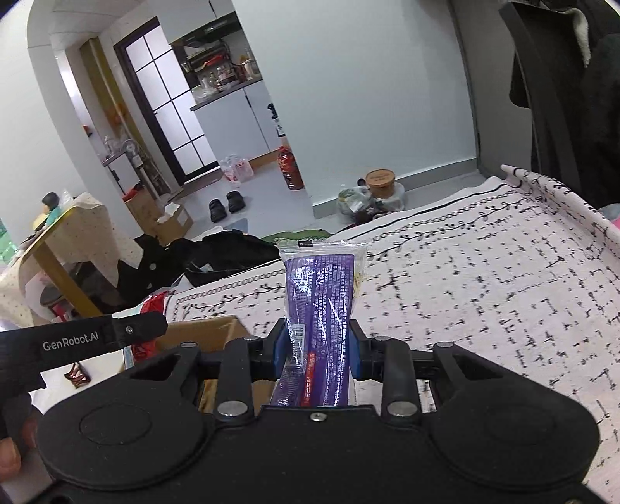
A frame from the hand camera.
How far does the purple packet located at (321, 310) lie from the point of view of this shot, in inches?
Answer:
About 5.2 in
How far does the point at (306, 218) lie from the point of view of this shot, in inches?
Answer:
About 58.9 in
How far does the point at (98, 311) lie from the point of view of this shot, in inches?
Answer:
About 34.2 in
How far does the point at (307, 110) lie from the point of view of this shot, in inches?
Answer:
About 46.1 in
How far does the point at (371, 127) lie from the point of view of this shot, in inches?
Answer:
About 48.2 in
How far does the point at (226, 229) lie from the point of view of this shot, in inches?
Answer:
About 67.2 in
